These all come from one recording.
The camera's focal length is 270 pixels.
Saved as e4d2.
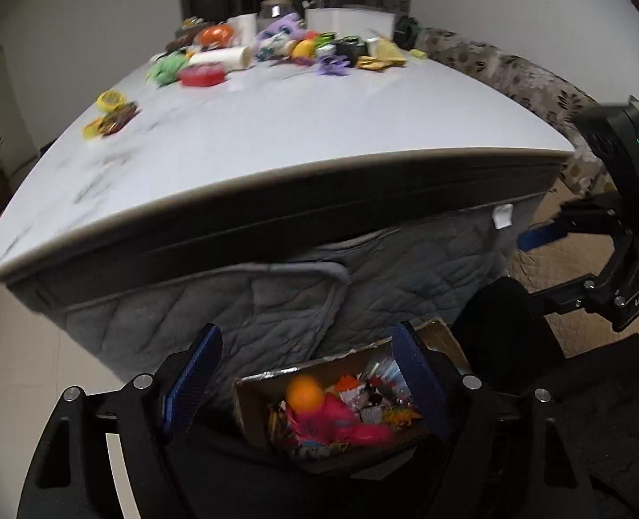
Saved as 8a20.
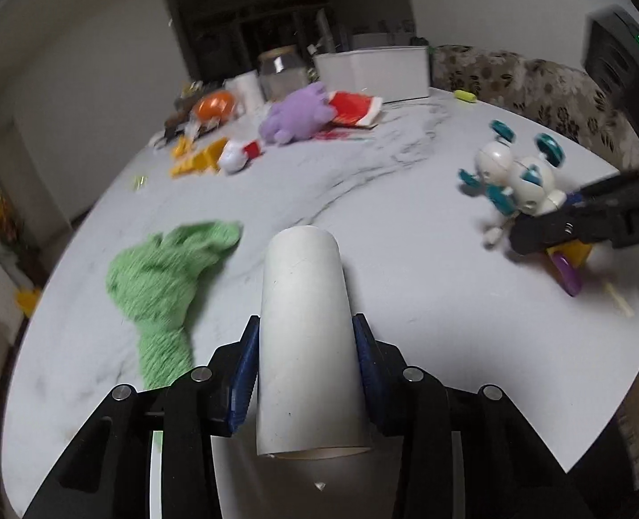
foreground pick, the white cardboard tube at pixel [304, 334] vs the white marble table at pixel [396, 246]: the white cardboard tube
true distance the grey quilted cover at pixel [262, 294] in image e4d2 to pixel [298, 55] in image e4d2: 13.7 inches
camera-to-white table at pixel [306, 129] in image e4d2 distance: 7.3 inches
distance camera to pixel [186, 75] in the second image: 87.6 inches
